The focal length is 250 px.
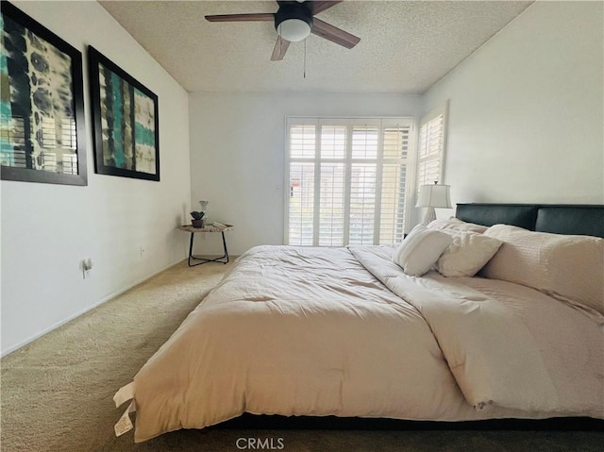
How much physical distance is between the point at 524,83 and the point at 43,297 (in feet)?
13.3

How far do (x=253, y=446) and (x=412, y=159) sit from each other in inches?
160

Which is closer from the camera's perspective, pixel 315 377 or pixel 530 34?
pixel 315 377

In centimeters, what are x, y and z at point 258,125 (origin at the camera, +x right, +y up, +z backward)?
(-70, 159, -390)

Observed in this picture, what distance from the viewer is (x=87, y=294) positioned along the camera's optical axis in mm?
2088

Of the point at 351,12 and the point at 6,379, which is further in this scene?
the point at 351,12

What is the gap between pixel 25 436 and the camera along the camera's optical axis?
1.02 m

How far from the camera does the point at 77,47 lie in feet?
6.43

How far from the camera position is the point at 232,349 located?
920mm

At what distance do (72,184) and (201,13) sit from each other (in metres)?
1.83

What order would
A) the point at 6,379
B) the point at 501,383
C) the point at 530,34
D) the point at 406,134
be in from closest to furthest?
the point at 501,383 → the point at 6,379 → the point at 530,34 → the point at 406,134

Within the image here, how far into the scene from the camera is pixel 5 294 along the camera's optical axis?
1.49 m

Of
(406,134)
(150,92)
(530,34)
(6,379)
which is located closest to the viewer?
(6,379)

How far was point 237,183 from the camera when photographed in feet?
13.1

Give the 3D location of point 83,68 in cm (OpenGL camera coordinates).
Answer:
(-179, 129, -201)

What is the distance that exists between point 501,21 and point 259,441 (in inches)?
142

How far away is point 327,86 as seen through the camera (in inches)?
141

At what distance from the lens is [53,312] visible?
180cm

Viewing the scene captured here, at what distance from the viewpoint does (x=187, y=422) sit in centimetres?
89

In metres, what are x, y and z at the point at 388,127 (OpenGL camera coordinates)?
(1.37, 1.55, -3.88)

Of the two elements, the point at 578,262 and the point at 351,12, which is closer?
the point at 578,262

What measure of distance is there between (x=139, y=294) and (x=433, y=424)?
8.59 feet

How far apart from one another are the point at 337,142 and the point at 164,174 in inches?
101
